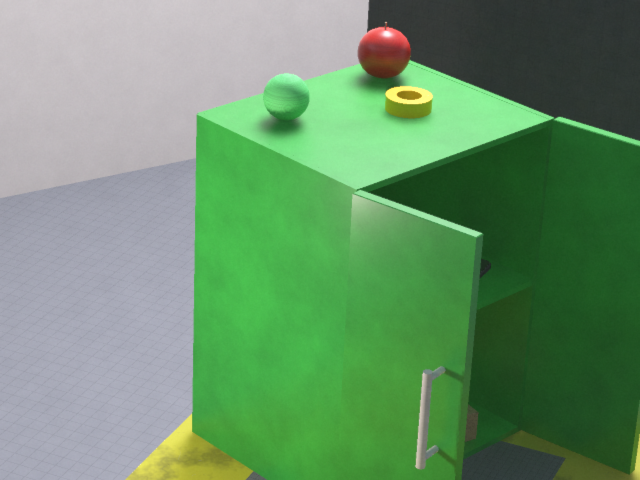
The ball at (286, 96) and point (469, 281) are 36 centimetres apart.
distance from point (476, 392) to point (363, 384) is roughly 41 centimetres
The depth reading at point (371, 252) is 212 centimetres.
